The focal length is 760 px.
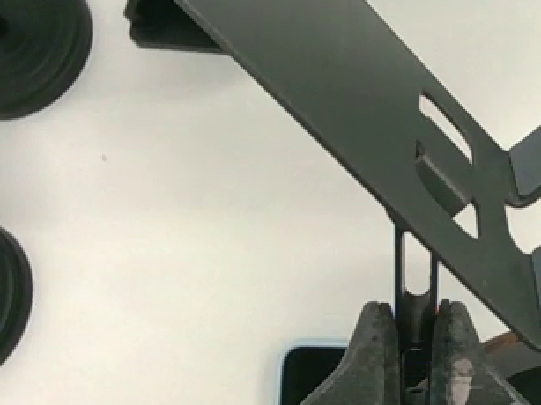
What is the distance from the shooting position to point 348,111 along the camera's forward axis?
0.318 ft

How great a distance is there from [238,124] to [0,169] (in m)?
0.165

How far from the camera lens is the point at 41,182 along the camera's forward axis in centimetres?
53.8

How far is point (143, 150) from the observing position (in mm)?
521

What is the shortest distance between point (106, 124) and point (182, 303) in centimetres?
13.7

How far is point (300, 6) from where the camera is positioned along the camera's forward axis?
10.4 cm

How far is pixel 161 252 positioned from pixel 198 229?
1.06 inches

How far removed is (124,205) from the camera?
513 millimetres

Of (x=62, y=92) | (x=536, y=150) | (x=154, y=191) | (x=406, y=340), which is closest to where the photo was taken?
(x=406, y=340)

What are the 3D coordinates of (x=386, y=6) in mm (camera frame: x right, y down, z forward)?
(76, -128, 494)

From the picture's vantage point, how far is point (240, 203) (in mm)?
487

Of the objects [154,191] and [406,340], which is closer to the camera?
[406,340]

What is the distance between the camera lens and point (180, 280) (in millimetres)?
485

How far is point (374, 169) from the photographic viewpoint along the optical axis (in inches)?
3.65

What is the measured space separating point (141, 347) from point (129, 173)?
0.373 feet

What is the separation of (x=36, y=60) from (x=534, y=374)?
0.472 meters

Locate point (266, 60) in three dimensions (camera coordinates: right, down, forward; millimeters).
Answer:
(0, -16, 89)

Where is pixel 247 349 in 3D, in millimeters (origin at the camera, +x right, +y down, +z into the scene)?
(-12, 87, 458)

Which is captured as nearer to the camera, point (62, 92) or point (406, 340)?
point (406, 340)

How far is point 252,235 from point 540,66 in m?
0.205

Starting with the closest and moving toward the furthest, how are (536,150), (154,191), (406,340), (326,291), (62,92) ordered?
(406,340), (536,150), (326,291), (154,191), (62,92)

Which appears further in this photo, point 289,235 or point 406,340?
point 289,235

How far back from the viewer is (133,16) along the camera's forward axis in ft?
1.751
